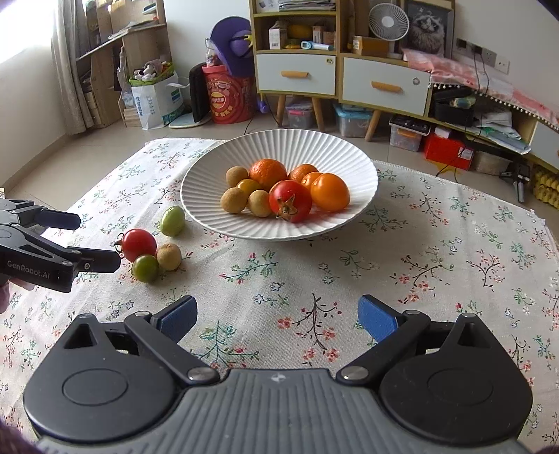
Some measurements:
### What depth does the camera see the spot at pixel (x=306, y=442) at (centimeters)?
approx. 3 cm

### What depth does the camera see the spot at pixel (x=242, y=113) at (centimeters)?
approx. 128 cm

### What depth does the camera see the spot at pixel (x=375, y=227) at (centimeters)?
approx. 26 cm

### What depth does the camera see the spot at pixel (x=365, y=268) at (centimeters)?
approx. 23 cm

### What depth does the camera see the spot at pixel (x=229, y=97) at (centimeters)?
approx. 120 cm

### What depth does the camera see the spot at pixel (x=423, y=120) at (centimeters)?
approx. 92 cm

